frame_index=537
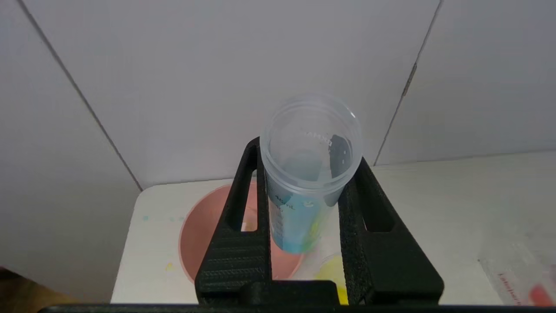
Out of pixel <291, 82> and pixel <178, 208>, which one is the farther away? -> Pixel <178, 208>.
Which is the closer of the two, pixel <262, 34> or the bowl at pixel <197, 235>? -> Pixel <262, 34>.
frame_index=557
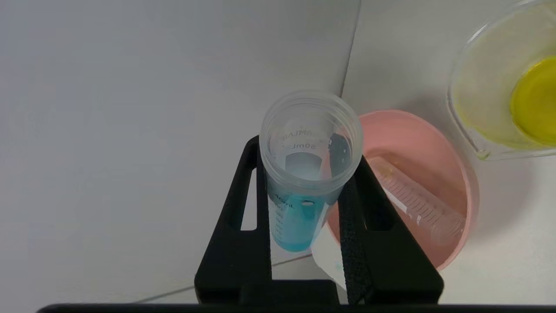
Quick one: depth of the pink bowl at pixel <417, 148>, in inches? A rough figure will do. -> 11 in.
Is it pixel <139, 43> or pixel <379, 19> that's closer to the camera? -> Pixel <139, 43>.
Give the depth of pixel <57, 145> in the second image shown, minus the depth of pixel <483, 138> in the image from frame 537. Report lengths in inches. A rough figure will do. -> -10 in.
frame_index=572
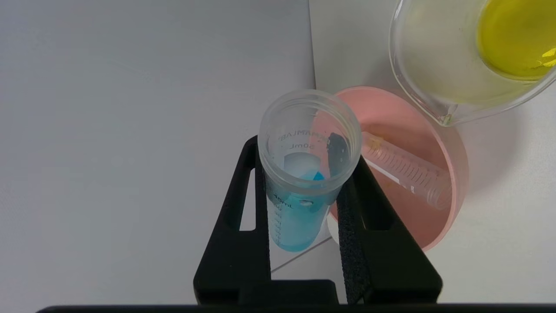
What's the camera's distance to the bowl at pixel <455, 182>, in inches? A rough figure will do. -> 7 in.
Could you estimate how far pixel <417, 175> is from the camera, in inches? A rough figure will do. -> 10 in.
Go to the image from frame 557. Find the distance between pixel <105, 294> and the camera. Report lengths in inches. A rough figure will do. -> 11 in.
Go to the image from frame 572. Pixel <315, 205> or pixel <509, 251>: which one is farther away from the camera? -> Pixel <509, 251>.
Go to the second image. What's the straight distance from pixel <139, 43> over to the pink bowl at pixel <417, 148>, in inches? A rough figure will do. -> 11 in.
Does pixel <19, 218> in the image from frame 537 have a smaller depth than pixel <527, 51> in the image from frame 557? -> No.
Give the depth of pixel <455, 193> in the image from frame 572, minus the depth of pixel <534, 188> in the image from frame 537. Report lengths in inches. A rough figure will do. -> -11 in.
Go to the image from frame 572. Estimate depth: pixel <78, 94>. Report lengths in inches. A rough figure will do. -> 9 in.
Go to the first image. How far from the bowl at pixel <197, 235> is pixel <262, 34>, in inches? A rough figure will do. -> 10 in.
